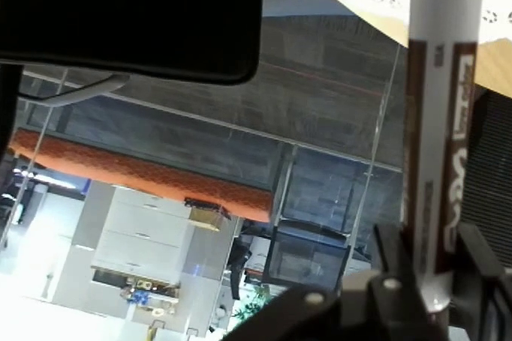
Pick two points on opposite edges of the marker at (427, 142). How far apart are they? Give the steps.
Actual size ≈ 1.6 cm
Edges: (404, 141), (468, 145)
Size in pixels = √((468 - 404)² + (145 - 141)²) = 64 px
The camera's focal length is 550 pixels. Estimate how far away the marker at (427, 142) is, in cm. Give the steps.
Depth = focal length · actual size / size in pixels = 550 · 1.6 / 64 = 13.8 cm
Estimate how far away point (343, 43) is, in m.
2.362
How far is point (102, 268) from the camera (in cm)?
525.3
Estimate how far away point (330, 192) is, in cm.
443.8
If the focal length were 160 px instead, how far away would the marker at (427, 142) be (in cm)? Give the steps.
Depth = focal length · actual size / size in pixels = 160 · 1.6 / 64 = 4.0 cm
